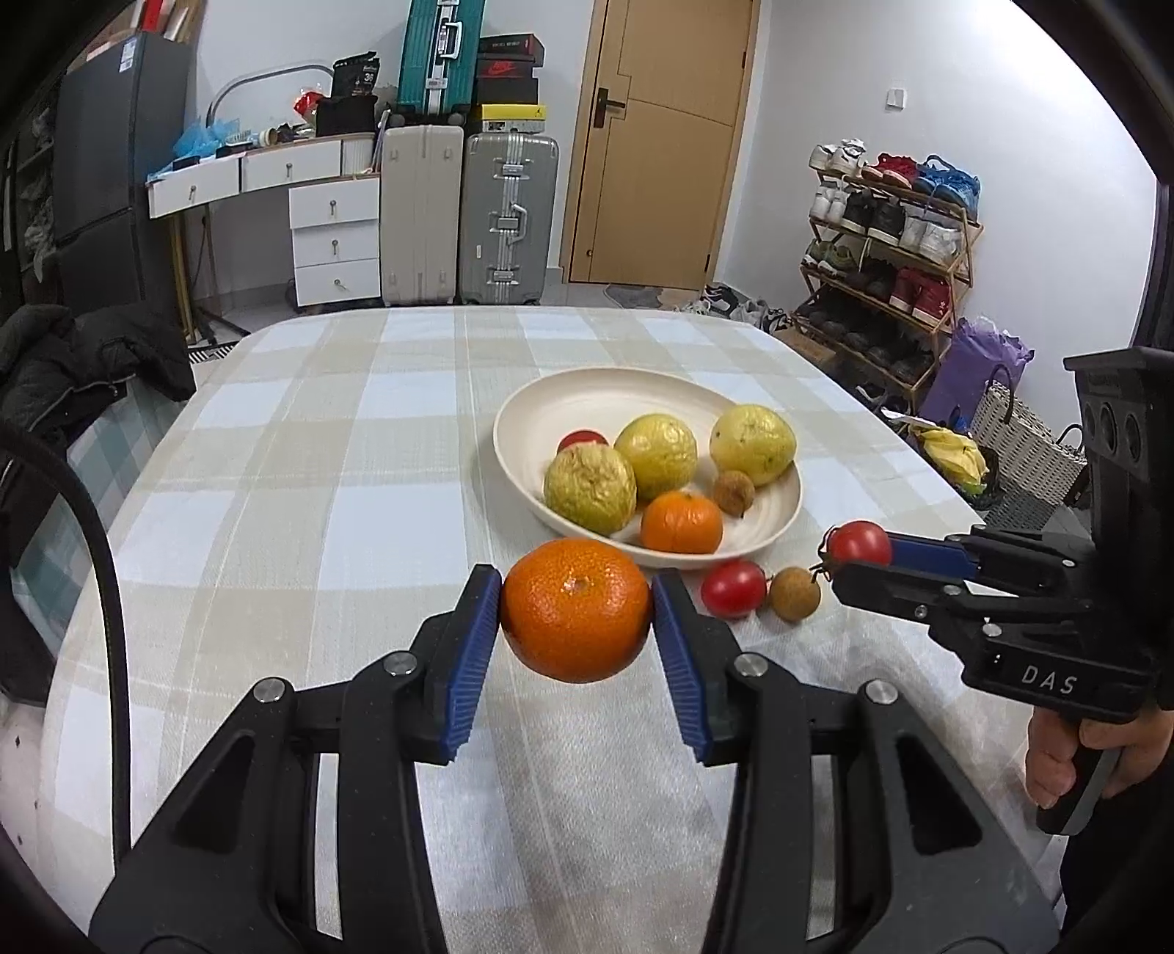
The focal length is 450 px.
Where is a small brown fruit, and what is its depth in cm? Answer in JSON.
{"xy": [734, 492], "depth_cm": 27.0}
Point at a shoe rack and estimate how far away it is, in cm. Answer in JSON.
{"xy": [888, 243], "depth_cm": 139.5}
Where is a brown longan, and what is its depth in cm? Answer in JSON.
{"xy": [795, 593], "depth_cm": 18.8}
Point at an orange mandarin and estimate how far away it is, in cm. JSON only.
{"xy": [577, 621], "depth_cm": 9.3}
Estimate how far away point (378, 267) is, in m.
1.770
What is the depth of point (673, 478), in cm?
26.5
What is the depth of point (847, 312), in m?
1.856
